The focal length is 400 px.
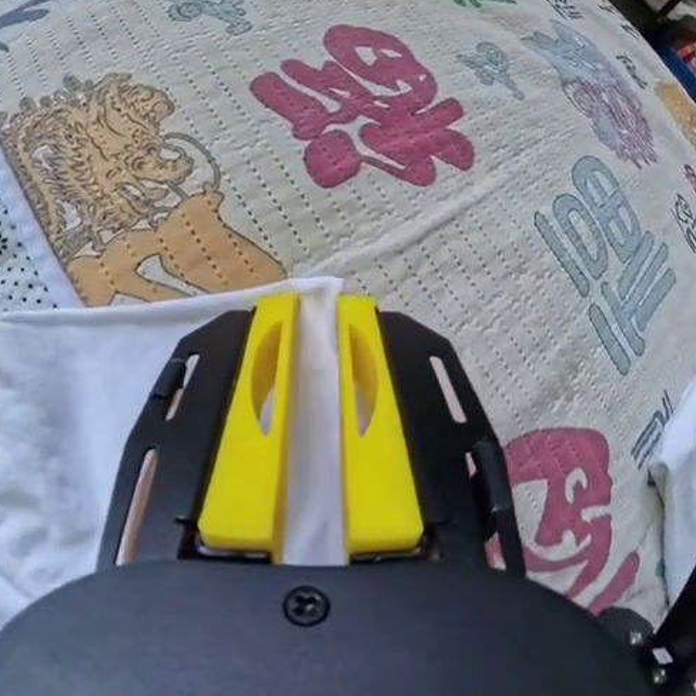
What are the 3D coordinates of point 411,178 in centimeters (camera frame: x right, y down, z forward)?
(4.1, -10.3, 23.3)

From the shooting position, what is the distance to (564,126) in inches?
12.04

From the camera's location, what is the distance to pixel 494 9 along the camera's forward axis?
315 millimetres

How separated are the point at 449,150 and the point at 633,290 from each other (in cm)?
20.4

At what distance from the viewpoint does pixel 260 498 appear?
0.07 meters

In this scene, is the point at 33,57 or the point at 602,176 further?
the point at 602,176

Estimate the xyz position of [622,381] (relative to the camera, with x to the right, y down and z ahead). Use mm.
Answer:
(212, 32, 273)

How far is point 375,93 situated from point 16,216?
0.23 m

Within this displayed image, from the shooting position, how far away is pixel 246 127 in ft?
0.65

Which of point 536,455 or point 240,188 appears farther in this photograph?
point 536,455

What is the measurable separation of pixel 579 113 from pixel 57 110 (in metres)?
0.45

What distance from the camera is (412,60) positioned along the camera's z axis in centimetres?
25.4

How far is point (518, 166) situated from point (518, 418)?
0.604 ft

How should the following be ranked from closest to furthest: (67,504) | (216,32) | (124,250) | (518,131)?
(67,504) → (124,250) → (216,32) → (518,131)

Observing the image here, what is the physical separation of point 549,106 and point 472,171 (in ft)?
0.50

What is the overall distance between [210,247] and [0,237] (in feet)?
0.35

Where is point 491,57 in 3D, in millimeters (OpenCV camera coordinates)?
(137, -256, 290)

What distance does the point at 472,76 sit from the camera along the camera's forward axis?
27.4cm

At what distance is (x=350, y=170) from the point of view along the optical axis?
21.8cm

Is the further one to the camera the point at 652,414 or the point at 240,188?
the point at 652,414

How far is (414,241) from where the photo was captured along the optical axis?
0.741 ft

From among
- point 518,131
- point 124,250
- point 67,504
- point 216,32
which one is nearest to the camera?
point 67,504

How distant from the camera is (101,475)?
14.6 cm
